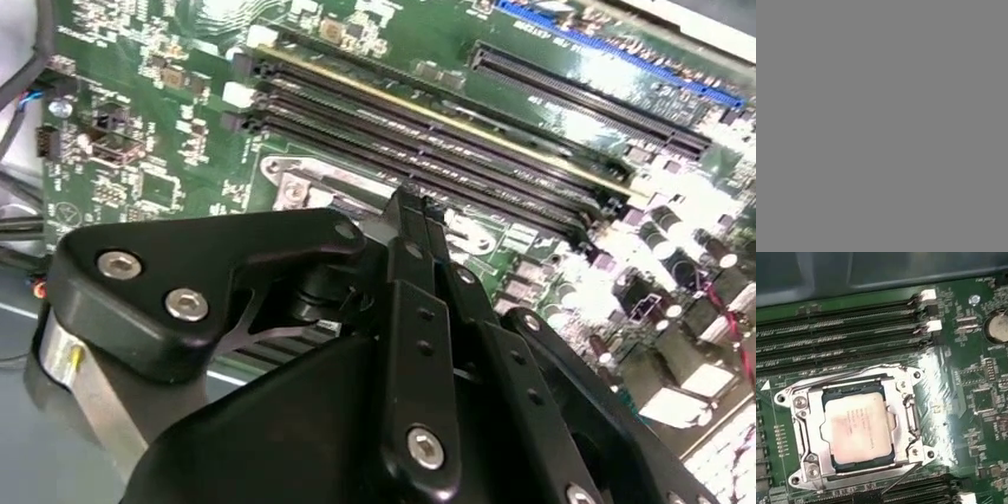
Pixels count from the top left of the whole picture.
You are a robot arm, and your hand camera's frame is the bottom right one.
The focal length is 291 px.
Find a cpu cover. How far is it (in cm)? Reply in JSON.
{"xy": [907, 410], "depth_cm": 19.6}
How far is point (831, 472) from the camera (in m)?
0.19
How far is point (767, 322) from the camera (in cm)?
19.1
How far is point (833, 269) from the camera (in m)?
0.16
